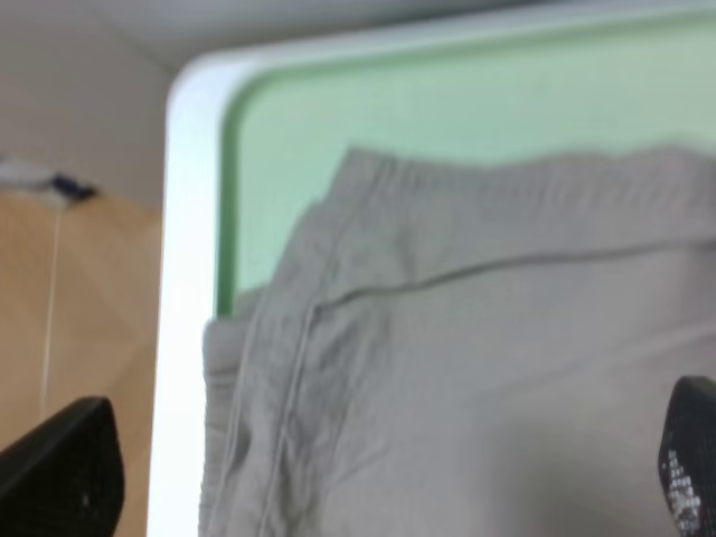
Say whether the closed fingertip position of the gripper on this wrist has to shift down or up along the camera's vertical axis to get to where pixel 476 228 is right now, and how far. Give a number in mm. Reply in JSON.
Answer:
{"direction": "up", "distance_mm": 50}

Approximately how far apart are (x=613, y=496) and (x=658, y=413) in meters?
0.039

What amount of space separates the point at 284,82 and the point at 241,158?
45 millimetres

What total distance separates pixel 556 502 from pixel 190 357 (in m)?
0.188

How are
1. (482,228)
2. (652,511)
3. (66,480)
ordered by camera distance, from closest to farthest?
1. (66,480)
2. (652,511)
3. (482,228)

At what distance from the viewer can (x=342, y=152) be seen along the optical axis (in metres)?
0.339

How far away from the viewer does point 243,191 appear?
0.353 m

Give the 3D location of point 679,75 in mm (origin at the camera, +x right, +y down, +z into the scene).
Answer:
(138, -86, 300)

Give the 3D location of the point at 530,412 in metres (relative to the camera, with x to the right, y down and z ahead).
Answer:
(0.073, 0.061, 0.297)

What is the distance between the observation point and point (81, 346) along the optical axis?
47.59 inches

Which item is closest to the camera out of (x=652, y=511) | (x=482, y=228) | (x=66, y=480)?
(x=66, y=480)

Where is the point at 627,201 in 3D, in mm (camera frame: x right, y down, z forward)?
(114, -31, 296)

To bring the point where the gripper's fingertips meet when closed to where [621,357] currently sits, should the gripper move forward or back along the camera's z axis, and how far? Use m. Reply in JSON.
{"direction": "forward", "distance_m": 0.158}

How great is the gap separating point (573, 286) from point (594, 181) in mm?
48

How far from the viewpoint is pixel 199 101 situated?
364 millimetres

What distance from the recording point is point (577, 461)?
11.34 inches

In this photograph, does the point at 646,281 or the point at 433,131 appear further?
the point at 433,131

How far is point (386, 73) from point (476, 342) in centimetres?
13.9

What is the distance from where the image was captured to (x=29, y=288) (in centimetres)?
126.0

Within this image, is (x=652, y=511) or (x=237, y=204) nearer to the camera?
(x=652, y=511)

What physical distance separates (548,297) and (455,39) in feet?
0.430

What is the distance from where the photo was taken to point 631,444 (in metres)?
0.279

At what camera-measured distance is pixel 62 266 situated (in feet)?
4.086

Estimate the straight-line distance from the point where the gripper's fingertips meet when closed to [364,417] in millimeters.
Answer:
197

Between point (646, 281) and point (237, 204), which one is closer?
point (646, 281)

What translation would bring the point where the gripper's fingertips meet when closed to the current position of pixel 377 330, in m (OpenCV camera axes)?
(0.003, -0.004, 0.182)

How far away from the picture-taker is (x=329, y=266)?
1.017ft
